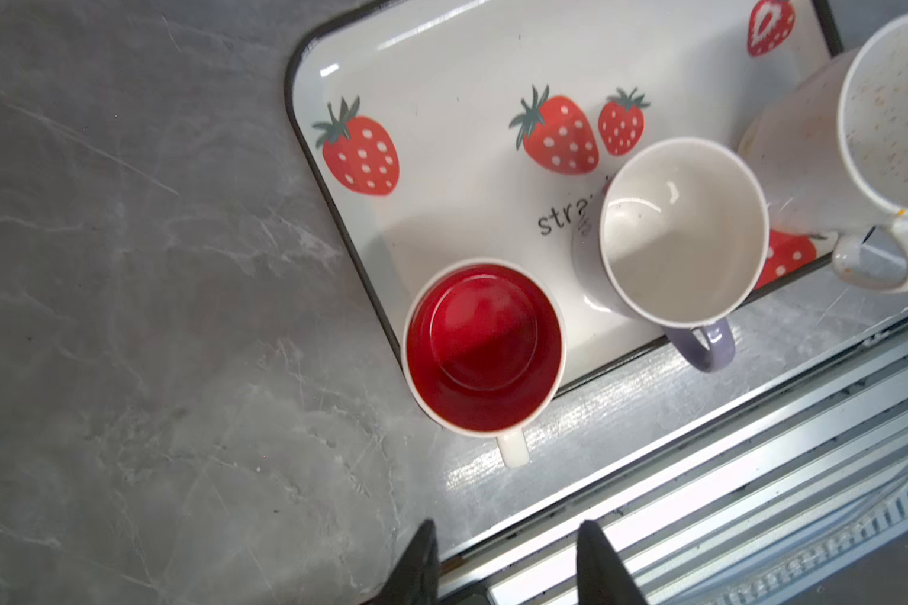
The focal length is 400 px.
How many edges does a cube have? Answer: Twelve
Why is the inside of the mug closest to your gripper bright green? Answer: It isn't green; the inside of that mug is red.
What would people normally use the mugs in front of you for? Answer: Drinking hot drinks
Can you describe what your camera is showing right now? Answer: Three mugs stand on or at the edge of a white, dark-rimmed tray with a strawberry pattern, on a grey marbled surface beside some metal rails.
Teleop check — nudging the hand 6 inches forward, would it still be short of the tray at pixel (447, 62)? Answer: Yes
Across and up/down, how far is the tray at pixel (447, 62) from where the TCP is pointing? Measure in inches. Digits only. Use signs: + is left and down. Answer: [1.5, -4.4]
